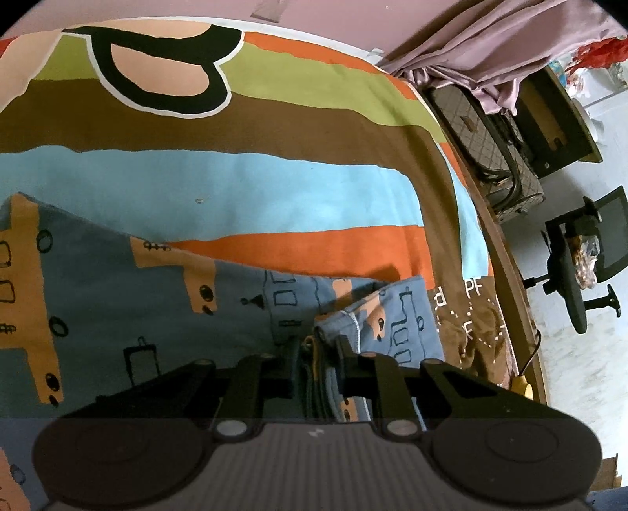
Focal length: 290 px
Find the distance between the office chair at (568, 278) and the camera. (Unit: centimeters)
Around 90.2 cm.
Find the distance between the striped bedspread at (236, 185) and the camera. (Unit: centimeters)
Around 18.0 cm.
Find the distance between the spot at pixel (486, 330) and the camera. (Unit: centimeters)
Around 32.9 cm.
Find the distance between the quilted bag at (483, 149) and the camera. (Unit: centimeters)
Around 44.9 cm.
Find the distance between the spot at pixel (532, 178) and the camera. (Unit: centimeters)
Around 47.7 cm.
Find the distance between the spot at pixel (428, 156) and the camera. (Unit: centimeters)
Around 32.0 cm.
